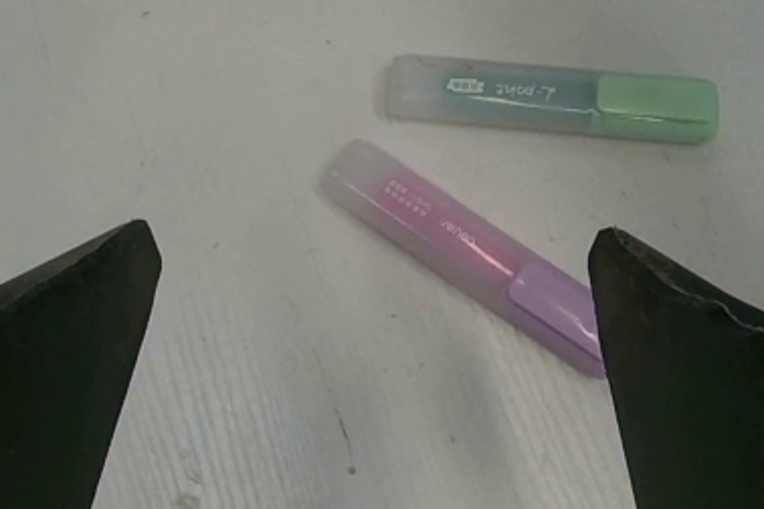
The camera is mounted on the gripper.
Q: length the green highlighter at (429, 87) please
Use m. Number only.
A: 0.117
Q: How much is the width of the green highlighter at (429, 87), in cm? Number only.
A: 2.3
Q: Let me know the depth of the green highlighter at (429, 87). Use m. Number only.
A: 0.283
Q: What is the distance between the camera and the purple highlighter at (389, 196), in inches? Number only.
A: 10.7
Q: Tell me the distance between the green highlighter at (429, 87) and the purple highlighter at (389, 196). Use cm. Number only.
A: 4.2
